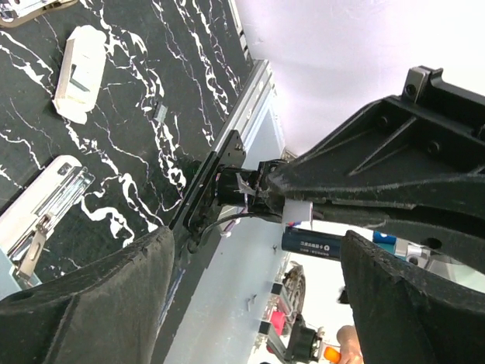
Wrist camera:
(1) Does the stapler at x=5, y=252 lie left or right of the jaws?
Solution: left
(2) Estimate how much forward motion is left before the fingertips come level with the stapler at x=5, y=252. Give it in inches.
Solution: 1.2
